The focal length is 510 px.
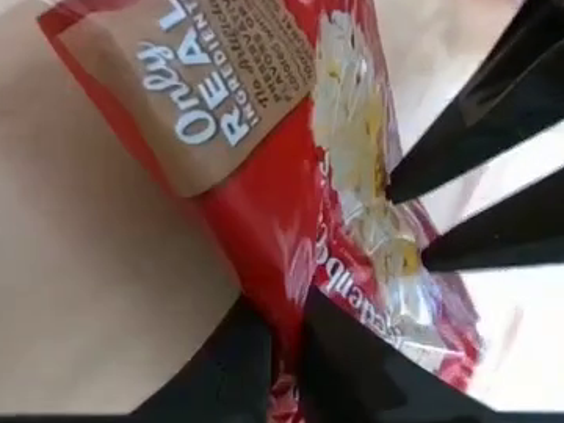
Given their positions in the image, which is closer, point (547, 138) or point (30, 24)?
point (30, 24)

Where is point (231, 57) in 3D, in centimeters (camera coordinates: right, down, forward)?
(-1.0, -2.8, 9.3)

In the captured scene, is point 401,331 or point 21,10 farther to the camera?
point 401,331

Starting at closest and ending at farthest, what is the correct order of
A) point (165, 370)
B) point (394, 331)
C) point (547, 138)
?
1. point (165, 370)
2. point (394, 331)
3. point (547, 138)

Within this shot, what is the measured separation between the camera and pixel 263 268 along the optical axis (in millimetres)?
90

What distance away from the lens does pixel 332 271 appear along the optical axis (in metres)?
0.115

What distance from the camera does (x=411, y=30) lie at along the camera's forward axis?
18.0 cm

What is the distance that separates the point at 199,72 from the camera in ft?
0.290

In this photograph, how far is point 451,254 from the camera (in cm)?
15.5

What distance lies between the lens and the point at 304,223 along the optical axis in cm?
9.7

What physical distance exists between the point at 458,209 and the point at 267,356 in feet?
0.480

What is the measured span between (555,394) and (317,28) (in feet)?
0.875

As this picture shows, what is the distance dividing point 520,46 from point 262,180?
0.086 metres

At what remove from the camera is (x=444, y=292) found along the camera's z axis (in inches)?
6.64

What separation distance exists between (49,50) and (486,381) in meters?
0.212

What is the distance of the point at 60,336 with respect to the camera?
8.9 centimetres

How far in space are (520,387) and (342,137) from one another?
196 millimetres

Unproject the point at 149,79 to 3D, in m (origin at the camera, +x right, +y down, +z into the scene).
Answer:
(-0.022, -0.022, 0.083)

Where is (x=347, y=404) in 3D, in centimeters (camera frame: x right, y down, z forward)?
(0.9, 2.8, 7.3)

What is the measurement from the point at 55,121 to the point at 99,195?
1.6 centimetres

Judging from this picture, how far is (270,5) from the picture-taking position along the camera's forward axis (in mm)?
101

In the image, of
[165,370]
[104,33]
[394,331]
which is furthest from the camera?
[394,331]

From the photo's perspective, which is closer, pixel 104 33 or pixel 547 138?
pixel 104 33
